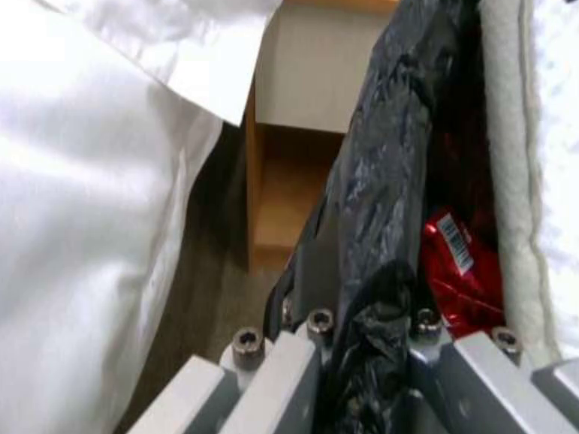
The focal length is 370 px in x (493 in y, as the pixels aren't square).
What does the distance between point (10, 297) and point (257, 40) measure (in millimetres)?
201

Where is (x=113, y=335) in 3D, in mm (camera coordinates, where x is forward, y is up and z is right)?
(202, -48, -94)

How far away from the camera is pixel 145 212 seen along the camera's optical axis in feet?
0.788

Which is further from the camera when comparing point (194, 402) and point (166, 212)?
point (166, 212)

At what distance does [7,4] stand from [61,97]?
0.033m

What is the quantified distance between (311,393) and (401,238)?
38 millimetres

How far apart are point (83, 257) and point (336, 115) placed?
0.385m

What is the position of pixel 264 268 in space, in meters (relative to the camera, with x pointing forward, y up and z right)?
(0.731, -0.076, -0.046)

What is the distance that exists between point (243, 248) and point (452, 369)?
680 mm

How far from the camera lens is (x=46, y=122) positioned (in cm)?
17.8

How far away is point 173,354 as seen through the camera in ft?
2.072

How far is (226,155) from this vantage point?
871 mm

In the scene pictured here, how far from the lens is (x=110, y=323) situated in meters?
0.201

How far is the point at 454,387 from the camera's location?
0.084 meters

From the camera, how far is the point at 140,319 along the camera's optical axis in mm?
236

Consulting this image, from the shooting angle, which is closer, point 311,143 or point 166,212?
point 166,212

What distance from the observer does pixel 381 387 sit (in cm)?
8.8

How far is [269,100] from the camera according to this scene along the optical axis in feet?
1.669

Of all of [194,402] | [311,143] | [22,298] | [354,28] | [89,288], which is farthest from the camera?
[311,143]

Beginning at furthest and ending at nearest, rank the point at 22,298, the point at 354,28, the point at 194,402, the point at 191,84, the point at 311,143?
the point at 311,143 → the point at 354,28 → the point at 191,84 → the point at 22,298 → the point at 194,402

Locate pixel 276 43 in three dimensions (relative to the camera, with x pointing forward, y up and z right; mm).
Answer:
(462, 160, -14)

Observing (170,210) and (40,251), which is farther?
(170,210)

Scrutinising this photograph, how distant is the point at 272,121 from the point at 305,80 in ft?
0.224
